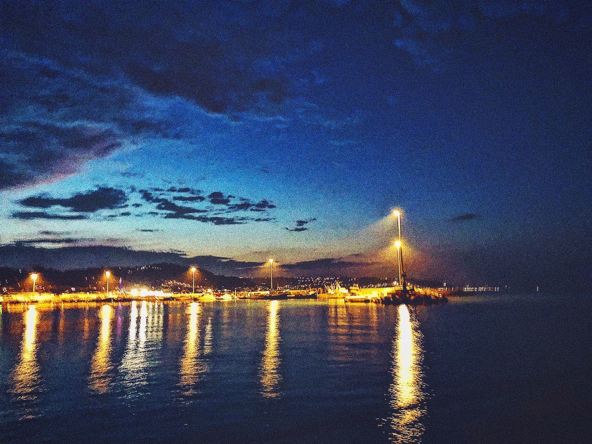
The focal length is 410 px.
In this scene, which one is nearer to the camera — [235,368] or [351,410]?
[351,410]

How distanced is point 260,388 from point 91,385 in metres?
7.46

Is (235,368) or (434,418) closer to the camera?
(434,418)

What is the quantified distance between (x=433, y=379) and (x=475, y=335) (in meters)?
20.5

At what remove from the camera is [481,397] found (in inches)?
615

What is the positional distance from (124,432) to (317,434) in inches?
227

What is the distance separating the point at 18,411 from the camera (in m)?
14.3

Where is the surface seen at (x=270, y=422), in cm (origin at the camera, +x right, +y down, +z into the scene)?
(-79, 633, 1289)

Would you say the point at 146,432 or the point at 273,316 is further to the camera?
the point at 273,316

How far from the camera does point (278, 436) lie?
1173cm

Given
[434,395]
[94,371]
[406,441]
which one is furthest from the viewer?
[94,371]

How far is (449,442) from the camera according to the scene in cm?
1114

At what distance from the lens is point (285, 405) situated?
14.7 m

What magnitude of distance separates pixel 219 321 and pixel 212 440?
145 ft

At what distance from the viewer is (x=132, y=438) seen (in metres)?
11.8

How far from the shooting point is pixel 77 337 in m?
35.6

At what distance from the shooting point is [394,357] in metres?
24.1

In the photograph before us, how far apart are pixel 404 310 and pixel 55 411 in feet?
237

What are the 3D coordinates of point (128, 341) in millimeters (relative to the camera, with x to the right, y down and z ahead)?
(-13540, 9644, 33125)

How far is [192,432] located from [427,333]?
30078mm

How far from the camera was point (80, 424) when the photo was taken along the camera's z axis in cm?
1301

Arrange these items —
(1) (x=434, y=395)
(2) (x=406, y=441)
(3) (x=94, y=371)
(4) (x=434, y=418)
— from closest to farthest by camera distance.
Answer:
(2) (x=406, y=441) < (4) (x=434, y=418) < (1) (x=434, y=395) < (3) (x=94, y=371)

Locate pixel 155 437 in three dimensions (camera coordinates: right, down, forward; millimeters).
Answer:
(-4062, 6209, 11797)
